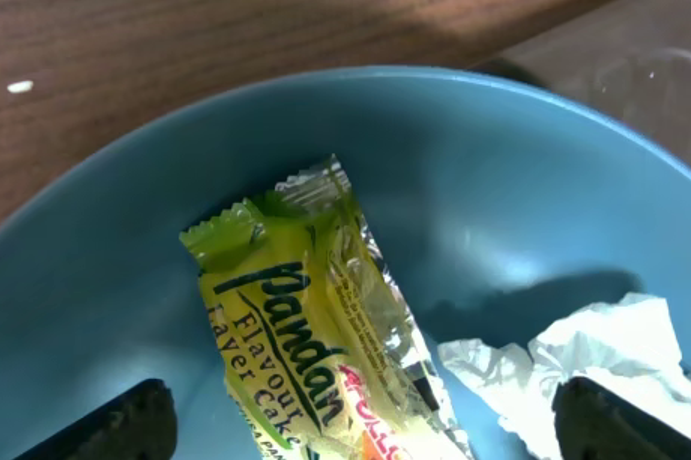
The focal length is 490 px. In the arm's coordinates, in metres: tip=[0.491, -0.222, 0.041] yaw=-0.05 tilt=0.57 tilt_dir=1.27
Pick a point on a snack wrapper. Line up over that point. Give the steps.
Snack wrapper: at (334, 384)
Going straight down, the gripper lands at: (345, 384)
Error right in the image ≈ -0.002 m
Error up in the image ≈ 0.000 m
Image right, in the arm's axes = (cos(yaw), sin(yaw)) = (cos(-0.05), sin(-0.05)) = (0.999, -0.050)
Image up, in the arm's axes = (-sin(yaw), cos(yaw)) = (0.050, 0.999)
Move = error right · image right + error up · image up = -0.002 · (0.999, -0.050) + 0.000 · (0.050, 0.999) = (-0.002, 0.000) m
Target = tip + move = (0.491, -0.222) + (-0.002, 0.000) = (0.489, -0.222) m
Length of the move = √((-0.002)² + 0.000²) = 0.002 m
Lined up before moving (within 0.02 m)? 0.002 < 0.02, so yes
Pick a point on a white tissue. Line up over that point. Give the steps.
White tissue: at (610, 345)
Going straight down, the gripper lands at: (345, 384)
Error right in the image ≈ 0.067 m
Error up in the image ≈ 0.008 m
Image right, in the arm's axes = (cos(yaw), sin(yaw)) = (cos(-0.05), sin(-0.05)) = (0.999, -0.050)
Image up, in the arm's axes = (-sin(yaw), cos(yaw)) = (0.050, 0.999)
Move = error right · image right + error up · image up = 0.067 · (0.999, -0.050) + 0.008 · (0.050, 0.999) = (0.067, 0.005) m
Target = tip + move = (0.491, -0.222) + (0.067, 0.005) = (0.558, -0.217) m
Length of the move = √(0.067² + 0.005²) = 0.067 m
Lined up before moving (within 0.02 m)? 0.067 ≥ 0.02, so no
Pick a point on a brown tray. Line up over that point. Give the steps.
Brown tray: at (678, 59)
Going straight down, the gripper lands at: (345, 384)
Error right in the image ≈ 0.110 m
Error up in the image ≈ 0.097 m
Image right, in the arm's axes = (cos(yaw), sin(yaw)) = (cos(-0.05), sin(-0.05)) = (0.999, -0.050)
Image up, in the arm's axes = (-sin(yaw), cos(yaw)) = (0.050, 0.999)
Move = error right · image right + error up · image up = 0.110 · (0.999, -0.050) + 0.097 · (0.050, 0.999) = (0.115, 0.091) m
Target = tip + move = (0.491, -0.222) + (0.115, 0.091) = (0.606, -0.131) m
Length of the move = √(0.115² + 0.091²) = 0.147 m
Lined up before moving (within 0.02 m)? 0.147 ≥ 0.02, so no
